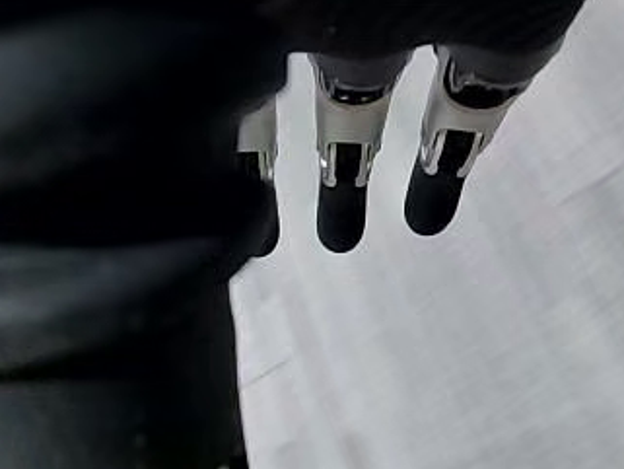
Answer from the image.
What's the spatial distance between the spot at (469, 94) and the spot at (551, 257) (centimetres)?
50 centimetres

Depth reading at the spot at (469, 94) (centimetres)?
12 centimetres

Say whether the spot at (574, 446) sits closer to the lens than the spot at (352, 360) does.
Yes

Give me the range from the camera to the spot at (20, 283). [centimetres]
5 centimetres

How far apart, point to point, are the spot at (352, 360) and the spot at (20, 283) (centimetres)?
64 centimetres

